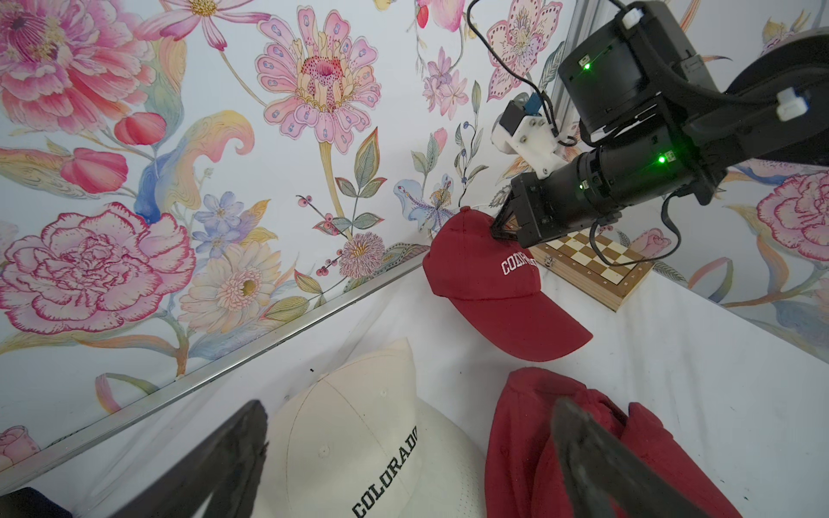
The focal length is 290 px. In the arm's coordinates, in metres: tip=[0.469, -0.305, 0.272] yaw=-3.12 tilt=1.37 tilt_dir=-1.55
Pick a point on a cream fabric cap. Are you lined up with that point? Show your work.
Cream fabric cap: at (367, 454)
Where the gripper would land if lowered vertically: below the picture
Error right in the picture ≈ -0.036 m
Error up in the picture ≈ 0.048 m
Picture right, in the arm's axes = (cos(yaw), sin(yaw)) = (cos(-3.12), sin(-3.12)) = (-1.000, -0.022)
Picture up, in the arm's axes = (-sin(yaw), cos(yaw)) = (0.022, -1.000)
Move = error right · picture right + error up · picture up = -0.036 · (-1.000, -0.022) + 0.048 · (0.022, -1.000) = (0.037, -0.047) m
Goal = tip + move = (0.469, -0.305) + (0.037, -0.047) = (0.506, -0.352) m
Distance to move = √(0.037² + (-0.047)²) = 0.060 m
Lined up (within 0.02 m)? 0.060 ≥ 0.02, so no
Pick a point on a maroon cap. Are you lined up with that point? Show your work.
Maroon cap: at (482, 272)
Where the gripper would land if lowered vertically: below the picture
Error right in the picture ≈ 0.087 m
Error up in the picture ≈ 0.222 m
Picture right, in the arm's axes = (cos(yaw), sin(yaw)) = (cos(-3.12), sin(-3.12)) = (-1.000, -0.022)
Picture up, in the arm's axes = (-sin(yaw), cos(yaw)) = (0.022, -1.000)
Move = error right · picture right + error up · picture up = 0.087 · (-1.000, -0.022) + 0.222 · (0.022, -1.000) = (-0.082, -0.224) m
Goal = tip + move = (0.469, -0.305) + (-0.082, -0.224) = (0.387, -0.529) m
Distance to move = √((-0.082)² + (-0.224)²) = 0.239 m
Lined up (within 0.02 m)? 0.239 ≥ 0.02, so no
